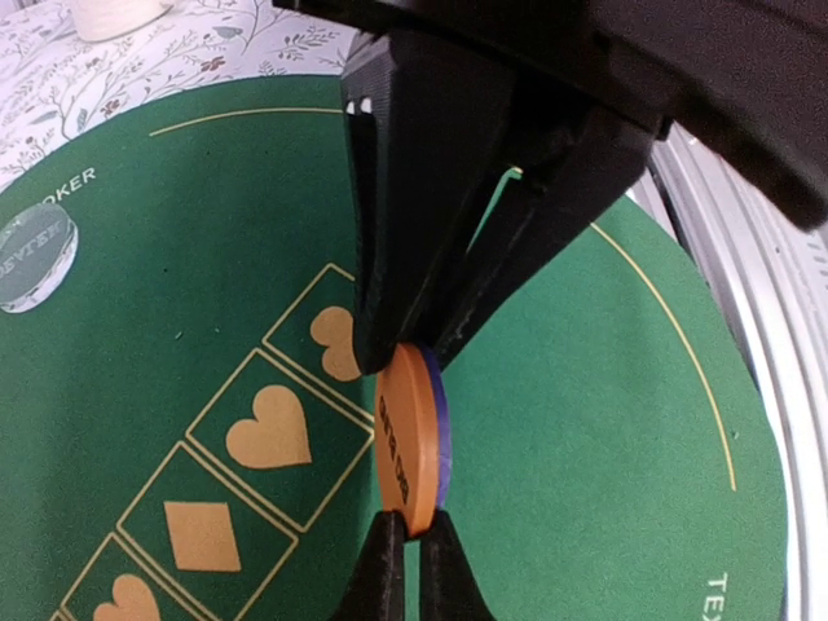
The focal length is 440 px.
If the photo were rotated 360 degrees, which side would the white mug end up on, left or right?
left
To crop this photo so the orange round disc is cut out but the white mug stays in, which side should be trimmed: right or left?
right
